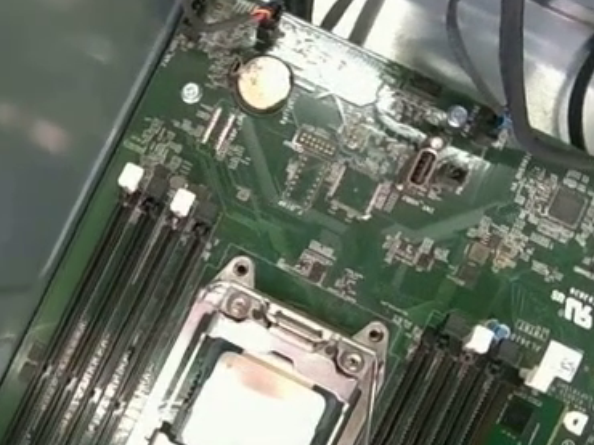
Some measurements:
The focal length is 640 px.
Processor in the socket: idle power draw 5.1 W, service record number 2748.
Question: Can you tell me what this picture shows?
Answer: A close view of a green computer motherboard with a processor in its metal socket frame, long memory slots on both sides, a coin battery and some dark cables near the top.

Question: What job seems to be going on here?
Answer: It looks like someone is working on or inspecting a computer motherboard, though no specific action is visible.

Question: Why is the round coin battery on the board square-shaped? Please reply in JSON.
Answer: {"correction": "The coin battery on the board is round, not square."}

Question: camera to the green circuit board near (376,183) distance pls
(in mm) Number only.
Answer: 246

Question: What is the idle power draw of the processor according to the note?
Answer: 5.1 W

